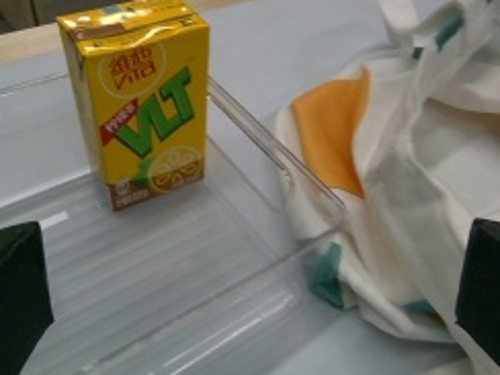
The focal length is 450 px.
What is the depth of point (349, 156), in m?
0.287
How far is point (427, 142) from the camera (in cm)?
34.7
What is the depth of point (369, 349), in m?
0.240
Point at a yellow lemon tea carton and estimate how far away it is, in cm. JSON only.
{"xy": [140, 95], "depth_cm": 22.7}
